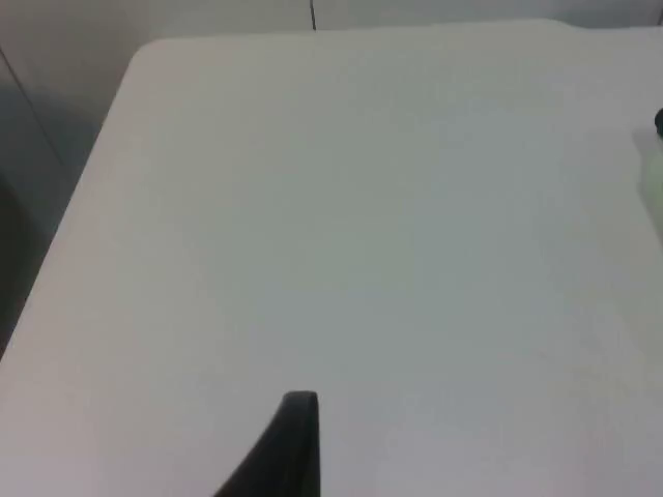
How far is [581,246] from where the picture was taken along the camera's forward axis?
50.9 centimetres

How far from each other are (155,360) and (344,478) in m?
0.17

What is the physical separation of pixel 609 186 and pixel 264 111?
1.114 feet

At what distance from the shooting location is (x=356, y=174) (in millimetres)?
585

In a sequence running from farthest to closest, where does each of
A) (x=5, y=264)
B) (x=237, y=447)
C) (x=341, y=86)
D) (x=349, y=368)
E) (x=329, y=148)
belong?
(x=5, y=264) → (x=341, y=86) → (x=329, y=148) → (x=349, y=368) → (x=237, y=447)

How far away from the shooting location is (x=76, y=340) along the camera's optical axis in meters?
0.48

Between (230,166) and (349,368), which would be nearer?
(349,368)

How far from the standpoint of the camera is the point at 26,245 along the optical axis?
106.0cm

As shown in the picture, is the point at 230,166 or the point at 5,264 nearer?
the point at 230,166

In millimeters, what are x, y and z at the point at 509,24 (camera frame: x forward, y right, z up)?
(727, 197, 268)

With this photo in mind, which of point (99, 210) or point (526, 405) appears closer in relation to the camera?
point (526, 405)

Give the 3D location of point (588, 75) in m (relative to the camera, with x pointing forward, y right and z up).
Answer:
(0.653, 0.258, 0.188)

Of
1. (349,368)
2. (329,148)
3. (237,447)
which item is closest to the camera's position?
(237,447)

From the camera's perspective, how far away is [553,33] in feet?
2.32

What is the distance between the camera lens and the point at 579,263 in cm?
49.8

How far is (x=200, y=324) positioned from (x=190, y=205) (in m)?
0.13

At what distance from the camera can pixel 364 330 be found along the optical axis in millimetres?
472

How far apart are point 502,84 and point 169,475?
489mm

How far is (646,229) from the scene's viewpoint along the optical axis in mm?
515

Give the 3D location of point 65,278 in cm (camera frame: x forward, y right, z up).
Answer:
(52.7, -22.2, -1.5)

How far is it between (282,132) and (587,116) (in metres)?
0.29

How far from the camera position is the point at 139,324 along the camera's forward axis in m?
0.49

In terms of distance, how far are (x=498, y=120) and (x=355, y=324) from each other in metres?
0.27
